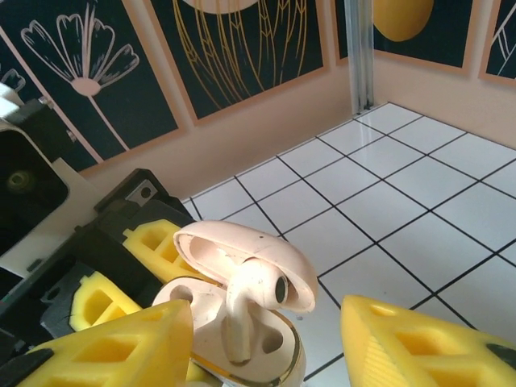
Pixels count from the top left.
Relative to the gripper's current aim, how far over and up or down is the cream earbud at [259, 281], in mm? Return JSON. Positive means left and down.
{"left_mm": 2, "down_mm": -11}

